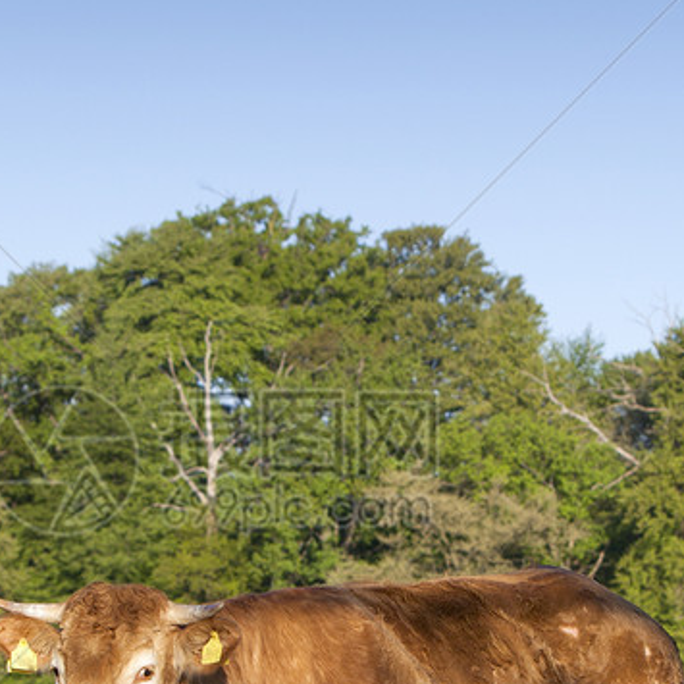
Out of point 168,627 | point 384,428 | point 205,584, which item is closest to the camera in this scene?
point 168,627

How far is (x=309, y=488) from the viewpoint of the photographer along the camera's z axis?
59188 mm

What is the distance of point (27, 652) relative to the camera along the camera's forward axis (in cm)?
688

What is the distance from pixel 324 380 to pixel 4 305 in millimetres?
15296

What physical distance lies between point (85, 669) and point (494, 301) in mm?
68831

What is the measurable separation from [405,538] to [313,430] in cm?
615

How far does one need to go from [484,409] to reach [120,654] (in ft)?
198

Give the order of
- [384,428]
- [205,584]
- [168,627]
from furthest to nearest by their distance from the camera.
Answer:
[384,428] > [205,584] > [168,627]

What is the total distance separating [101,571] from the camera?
5624cm

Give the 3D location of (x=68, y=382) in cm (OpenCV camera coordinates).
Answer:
(-1107, 163, 6351)

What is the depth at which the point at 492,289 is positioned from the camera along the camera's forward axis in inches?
2953

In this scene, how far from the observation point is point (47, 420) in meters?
65.0

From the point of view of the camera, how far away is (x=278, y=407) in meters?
61.9

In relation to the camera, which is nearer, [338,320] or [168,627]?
[168,627]

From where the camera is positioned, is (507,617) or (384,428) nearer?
(507,617)

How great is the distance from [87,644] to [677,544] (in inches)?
1974

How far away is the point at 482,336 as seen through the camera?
6891 cm

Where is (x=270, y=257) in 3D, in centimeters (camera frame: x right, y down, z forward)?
(-323, -378, 7159)

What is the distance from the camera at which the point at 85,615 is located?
261 inches

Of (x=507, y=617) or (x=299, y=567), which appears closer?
(x=507, y=617)

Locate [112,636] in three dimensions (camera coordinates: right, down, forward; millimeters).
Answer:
(-971, 1249, 6598)

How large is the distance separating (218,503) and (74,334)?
12807mm

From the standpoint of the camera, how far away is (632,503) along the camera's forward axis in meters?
57.3
